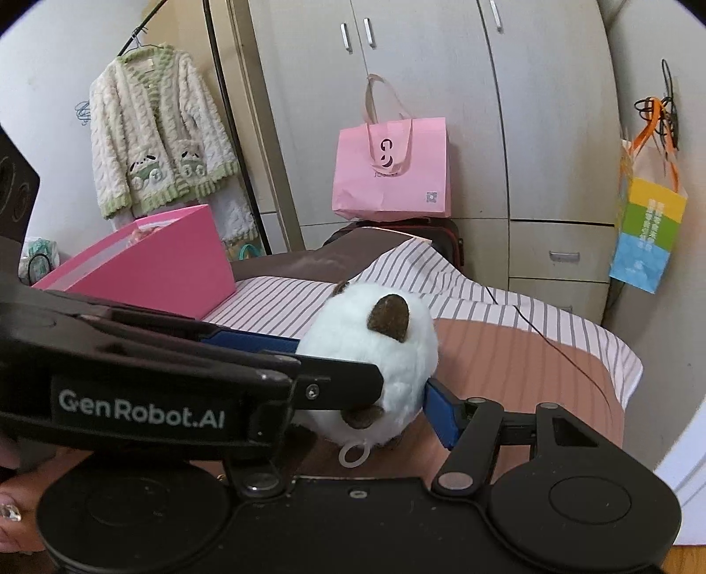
the point at column 277, row 293 distance to camera:
353 mm
the point at column 107, row 147-the point at column 479, row 71 closer to camera:
the point at column 479, row 71
measured depth of the point at column 582, row 333:
217 mm
sensor-to-point at column 227, row 242 distance:
1284 mm
the point at column 169, row 432 z-depth:
57 mm
